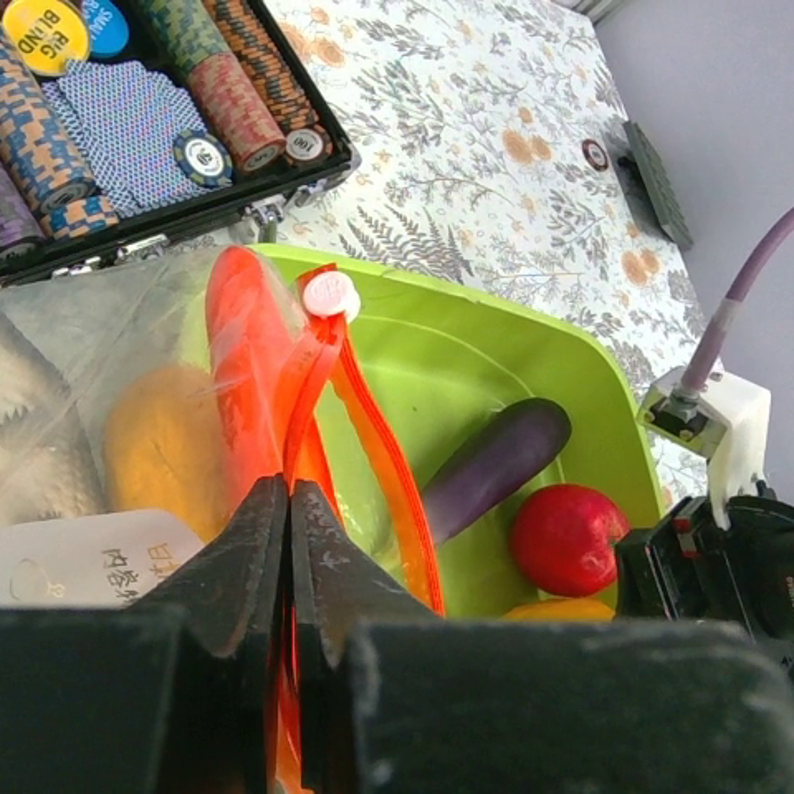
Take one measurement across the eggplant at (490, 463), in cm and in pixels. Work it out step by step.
Physical span ≈ 4.6 cm
Edge pixels: (470, 437), (512, 492)
Span in pixels = sqrt((512 - 470)^2 + (492 - 437)^2) = 69 px
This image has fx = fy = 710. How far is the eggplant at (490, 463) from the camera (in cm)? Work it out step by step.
Depth = focal length * physical span / span in pixels = 710 * 4.6 / 69 = 47.3 cm
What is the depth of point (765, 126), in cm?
77.2
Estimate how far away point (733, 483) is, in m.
0.325
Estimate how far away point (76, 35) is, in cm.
42.6
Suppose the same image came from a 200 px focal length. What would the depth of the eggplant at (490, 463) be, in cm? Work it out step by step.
Depth = focal length * physical span / span in pixels = 200 * 4.6 / 69 = 13.3 cm
